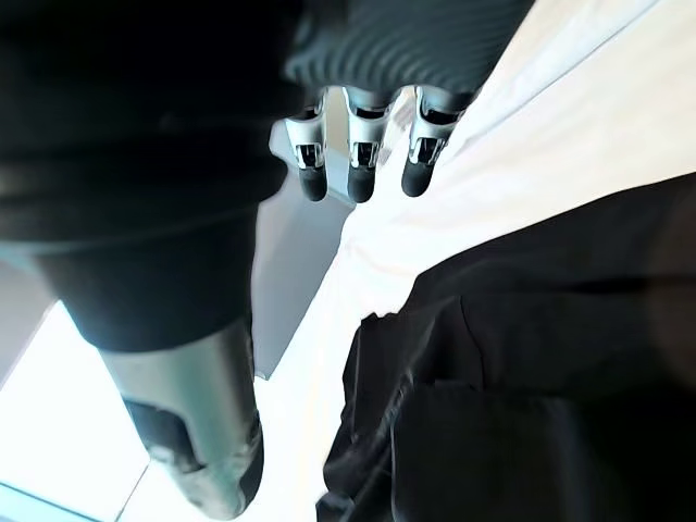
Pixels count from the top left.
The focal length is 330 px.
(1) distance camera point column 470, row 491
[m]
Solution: Estimated at 0.149 m.
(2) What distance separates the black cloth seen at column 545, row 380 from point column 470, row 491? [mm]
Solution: Close to 65 mm.
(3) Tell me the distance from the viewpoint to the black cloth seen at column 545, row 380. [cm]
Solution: Around 16.5 cm.
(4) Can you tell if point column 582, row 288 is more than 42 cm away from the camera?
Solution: no
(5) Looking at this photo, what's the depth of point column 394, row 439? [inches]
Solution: About 7.0 in from the camera.
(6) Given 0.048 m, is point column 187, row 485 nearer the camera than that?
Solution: no
